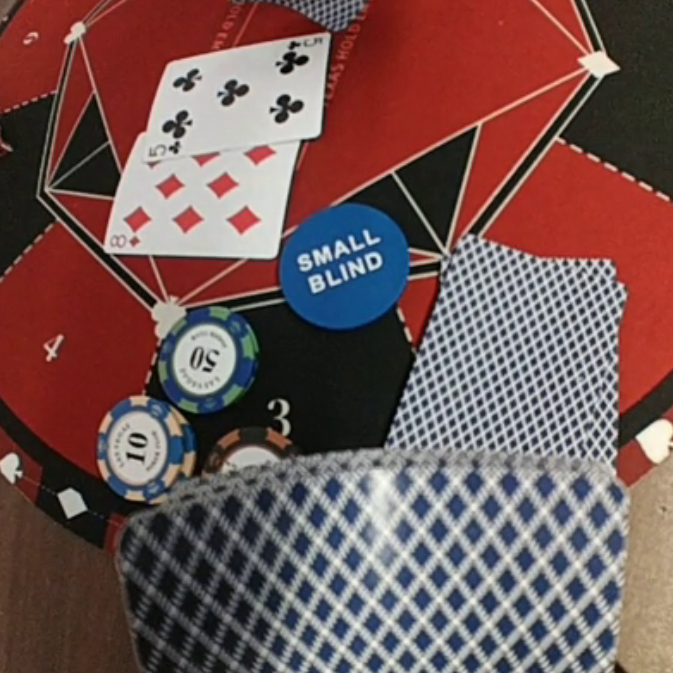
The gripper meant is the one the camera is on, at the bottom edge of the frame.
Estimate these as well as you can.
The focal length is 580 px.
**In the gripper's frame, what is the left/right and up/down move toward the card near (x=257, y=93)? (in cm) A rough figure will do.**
6 centimeters to the left / 9 centimeters up

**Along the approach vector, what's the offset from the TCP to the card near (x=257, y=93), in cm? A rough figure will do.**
20 centimeters

